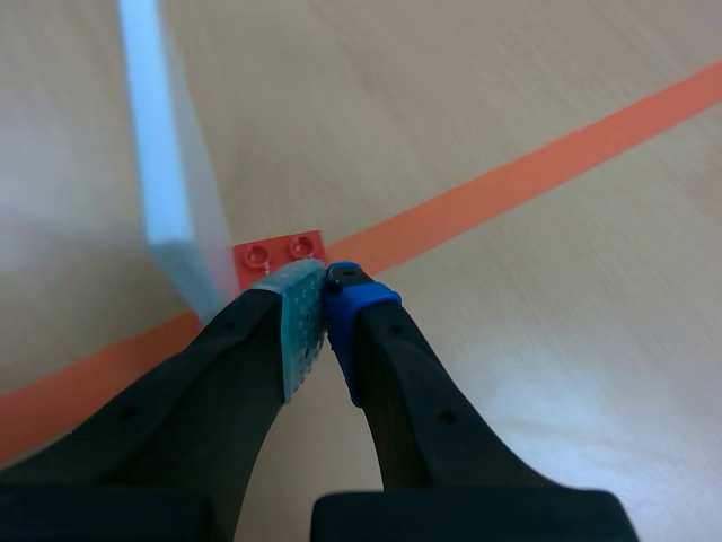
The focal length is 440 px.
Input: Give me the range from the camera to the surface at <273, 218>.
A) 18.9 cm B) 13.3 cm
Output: A
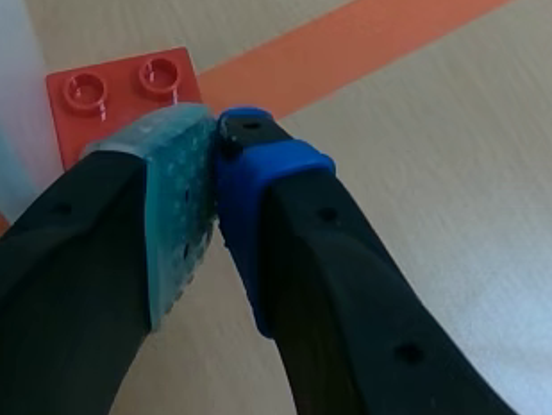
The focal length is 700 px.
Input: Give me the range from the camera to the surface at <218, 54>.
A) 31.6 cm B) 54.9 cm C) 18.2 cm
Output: C
